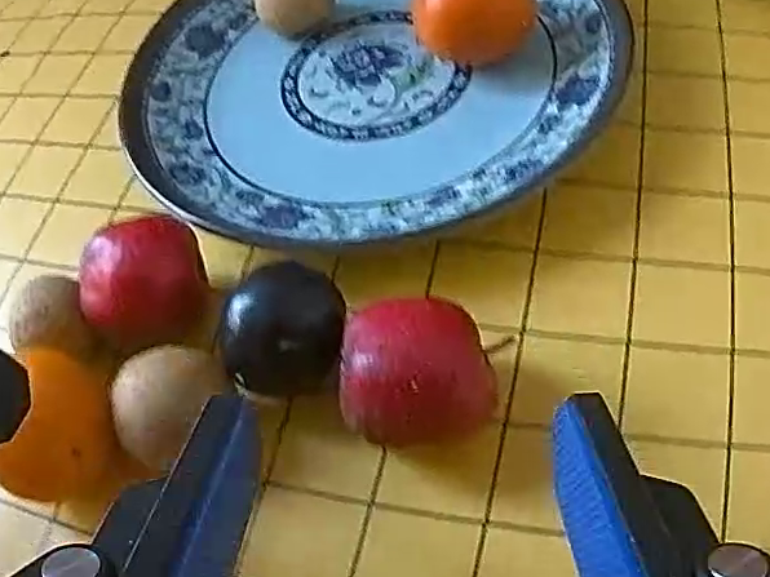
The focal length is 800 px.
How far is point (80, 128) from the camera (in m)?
0.246
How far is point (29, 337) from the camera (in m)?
0.171
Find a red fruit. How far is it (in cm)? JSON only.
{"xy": [411, 371], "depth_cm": 14.5}
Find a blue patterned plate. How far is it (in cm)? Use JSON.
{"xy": [332, 138], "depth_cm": 22.0}
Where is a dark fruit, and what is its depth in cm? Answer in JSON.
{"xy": [282, 319], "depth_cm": 15.8}
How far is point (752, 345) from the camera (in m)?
0.167
